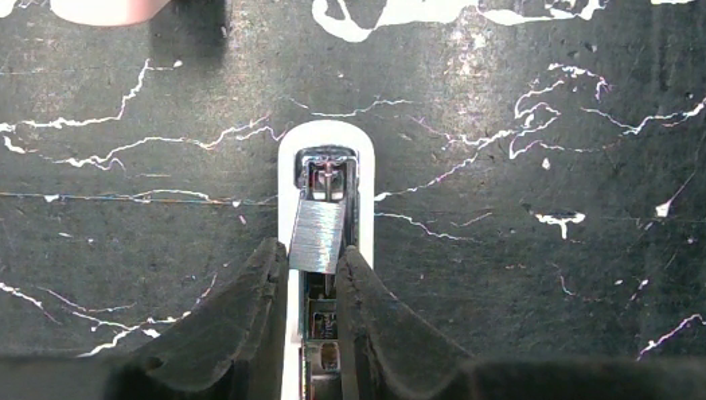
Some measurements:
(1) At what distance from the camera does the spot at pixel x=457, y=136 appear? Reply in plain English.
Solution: The distance from the camera to the spot at pixel x=457, y=136 comes out to 189 millimeters.
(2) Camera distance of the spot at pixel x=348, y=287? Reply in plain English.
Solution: From the viewpoint of this photo, the spot at pixel x=348, y=287 is 110 millimeters away.
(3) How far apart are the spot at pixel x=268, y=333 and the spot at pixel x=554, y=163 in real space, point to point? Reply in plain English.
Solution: The 3D distance between the spot at pixel x=268, y=333 and the spot at pixel x=554, y=163 comes to 134 millimeters.
